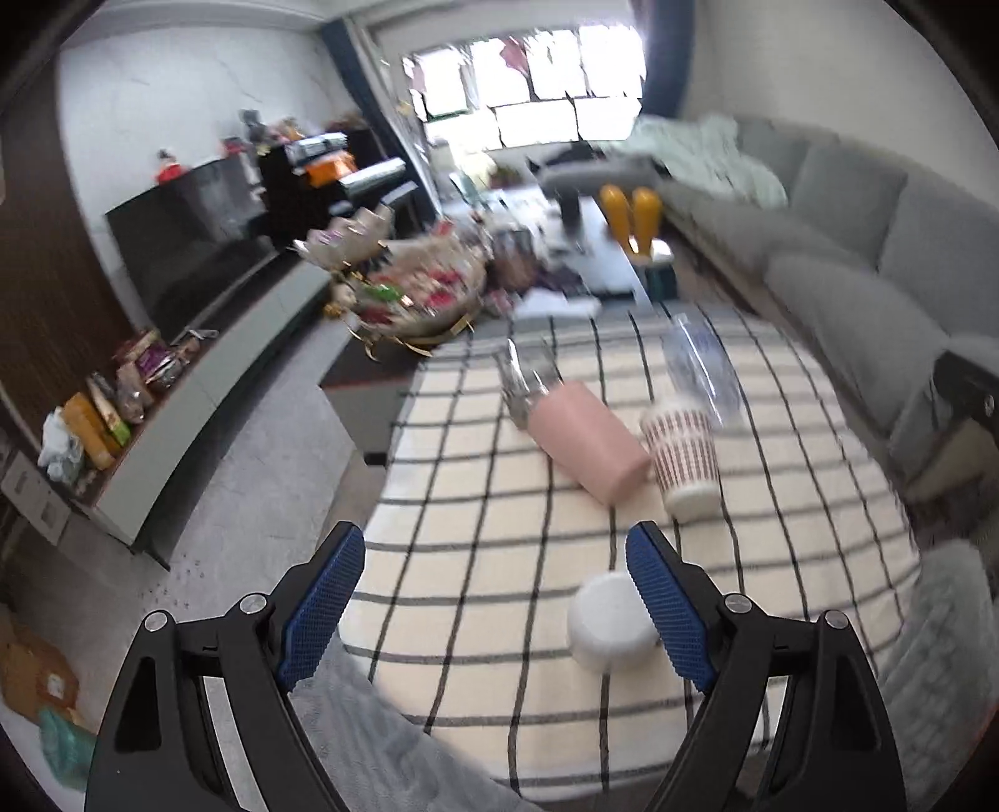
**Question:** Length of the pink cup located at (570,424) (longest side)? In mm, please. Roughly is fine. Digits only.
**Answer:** 117

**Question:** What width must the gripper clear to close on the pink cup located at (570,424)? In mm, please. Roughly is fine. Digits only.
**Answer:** 67

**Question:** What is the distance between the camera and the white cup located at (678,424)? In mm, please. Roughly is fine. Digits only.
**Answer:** 309

